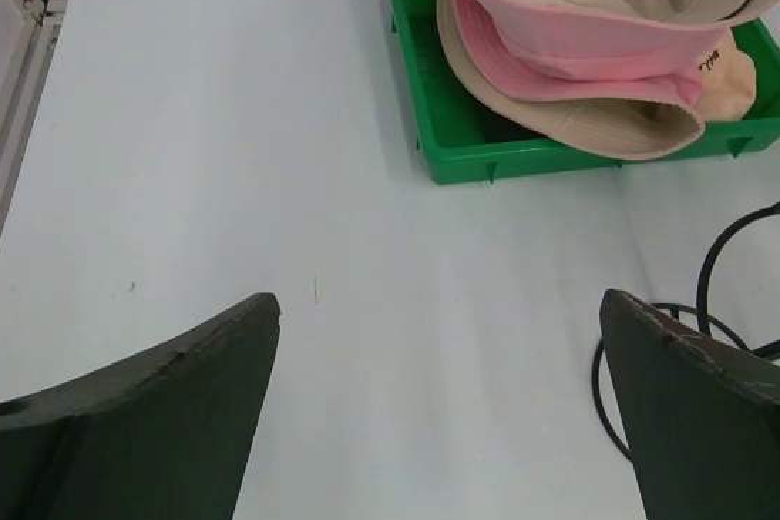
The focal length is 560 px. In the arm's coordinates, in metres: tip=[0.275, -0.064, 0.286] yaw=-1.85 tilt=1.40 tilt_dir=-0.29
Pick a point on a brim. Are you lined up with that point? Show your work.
Brim: pixel (634, 127)
Going straight down, the gripper lands at: (404, 459)
Gap right in the image ≈ 0.172 m
Gap up in the image ≈ 0.238 m
Image right, in the arm's axes = (cos(yaw), sin(yaw)) = (cos(-1.85), sin(-1.85)) = (-0.276, -0.961)
Image up, in the arm's axes = (-sin(yaw), cos(yaw)) = (0.961, -0.276)
Move = gap right * image right + gap up * image up = 0.172 * (-0.276, -0.961) + 0.238 * (0.961, -0.276) = (0.181, -0.231) m
Goal = tip + move = (0.275, -0.064) + (0.181, -0.231) = (0.456, -0.295) m
Length of the move = sqrt(0.181^2 + (-0.231)^2) = 0.293 m
Lined up (within 0.02 m)? 0.293 >= 0.02, so no
